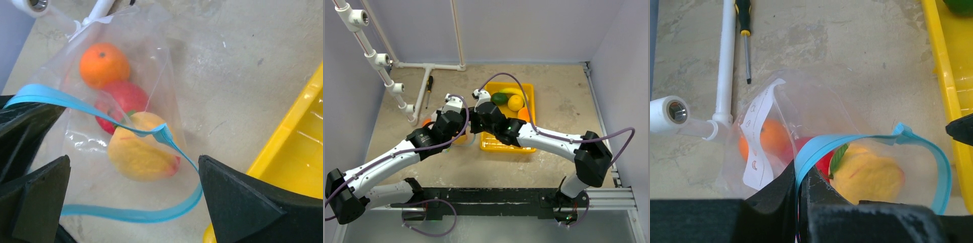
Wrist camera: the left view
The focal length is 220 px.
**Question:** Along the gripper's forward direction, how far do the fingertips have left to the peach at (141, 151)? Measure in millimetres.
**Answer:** 45

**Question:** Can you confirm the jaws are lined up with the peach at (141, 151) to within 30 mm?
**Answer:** No.

